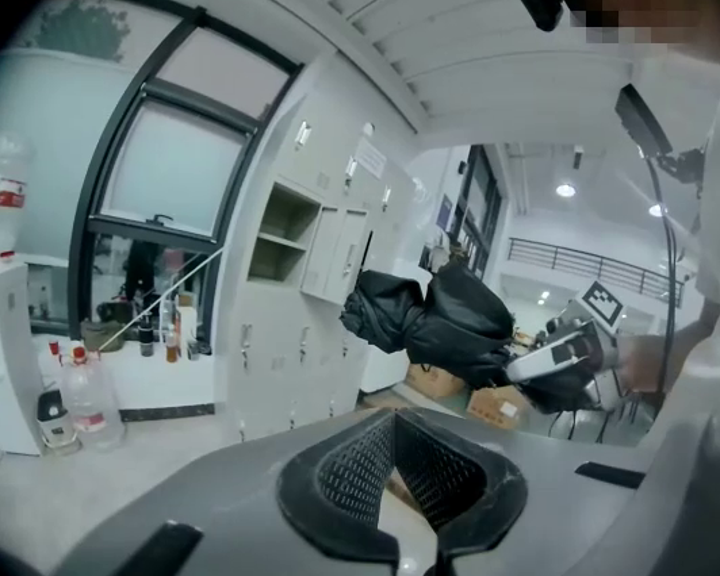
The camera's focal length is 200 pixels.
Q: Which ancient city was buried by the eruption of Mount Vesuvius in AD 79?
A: Pompeii was buried by that eruption, along with nearby towns such as Herculaneum.
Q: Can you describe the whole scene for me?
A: A gripper with dark, textured fingers is in the foreground, and behind it is a bright room with pale lockers, one of them standing open. Bottles and large clear water jugs sit near the dark-framed windows on the left. On the right, a device partly wrapped in black material carries a black-and-white square marker, with cardboard boxes and a railing beyond it.
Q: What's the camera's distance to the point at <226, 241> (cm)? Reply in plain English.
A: The point at <226, 241> appears at a camera distance of 127.4 centimetres.
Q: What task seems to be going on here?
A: Possibly using an open locker, but it's unclear
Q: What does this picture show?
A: It is a wide-angle view past a black-tipped gripper into a white room with lockers, large windows and a device covered in dark material.
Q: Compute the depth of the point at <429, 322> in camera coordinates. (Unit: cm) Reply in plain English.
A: The depth of the point at <429, 322> is 22.3 centimetres.
